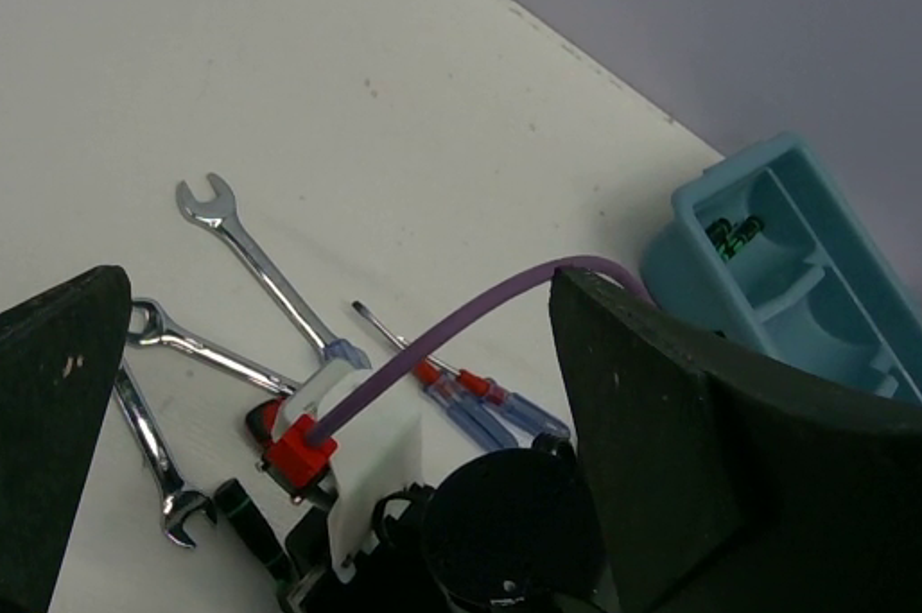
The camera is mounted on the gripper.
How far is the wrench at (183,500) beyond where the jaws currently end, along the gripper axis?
3.3cm
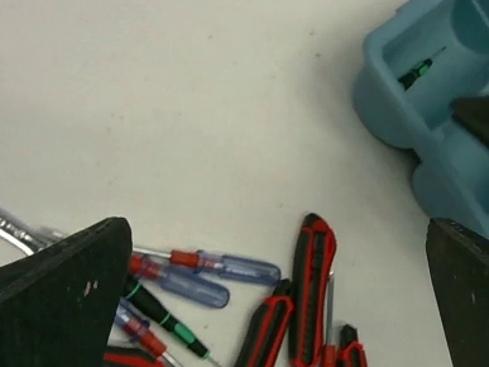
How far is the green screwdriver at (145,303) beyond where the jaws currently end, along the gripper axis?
8.1cm
